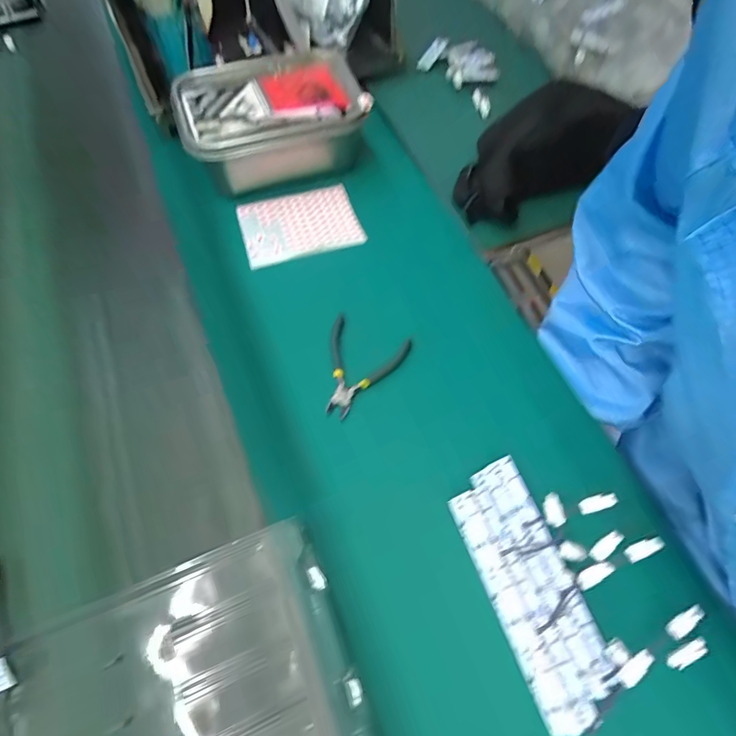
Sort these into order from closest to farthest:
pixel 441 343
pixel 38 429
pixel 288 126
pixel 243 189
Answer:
pixel 288 126, pixel 243 189, pixel 38 429, pixel 441 343

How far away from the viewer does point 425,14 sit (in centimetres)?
87.8

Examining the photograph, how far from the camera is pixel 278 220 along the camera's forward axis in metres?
0.592

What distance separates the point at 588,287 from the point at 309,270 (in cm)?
49.0

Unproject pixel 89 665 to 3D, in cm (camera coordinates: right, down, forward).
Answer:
(-22.7, 24.2, 35.1)

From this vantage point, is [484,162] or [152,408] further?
[152,408]

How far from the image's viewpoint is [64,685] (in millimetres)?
348

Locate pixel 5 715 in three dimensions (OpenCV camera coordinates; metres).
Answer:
(-0.282, 0.271, 0.335)

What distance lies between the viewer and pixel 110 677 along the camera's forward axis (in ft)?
1.142

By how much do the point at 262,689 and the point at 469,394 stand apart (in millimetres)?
732

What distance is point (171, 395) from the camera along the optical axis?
82.4 cm

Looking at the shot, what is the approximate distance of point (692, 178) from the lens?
250mm

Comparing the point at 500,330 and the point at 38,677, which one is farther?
the point at 500,330

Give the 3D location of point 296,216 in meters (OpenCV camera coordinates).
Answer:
(-0.099, -0.209, 0.594)

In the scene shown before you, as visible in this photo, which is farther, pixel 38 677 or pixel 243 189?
pixel 243 189

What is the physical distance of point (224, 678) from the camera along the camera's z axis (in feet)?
1.150

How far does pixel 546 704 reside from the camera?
0.345 metres

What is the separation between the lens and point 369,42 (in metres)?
0.692

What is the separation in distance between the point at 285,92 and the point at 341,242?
8.36 inches

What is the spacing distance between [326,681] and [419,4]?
43.92 inches

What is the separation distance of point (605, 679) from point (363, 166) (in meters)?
0.661

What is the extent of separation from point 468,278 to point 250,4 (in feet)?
2.066

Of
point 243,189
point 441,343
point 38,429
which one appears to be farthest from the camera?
point 441,343
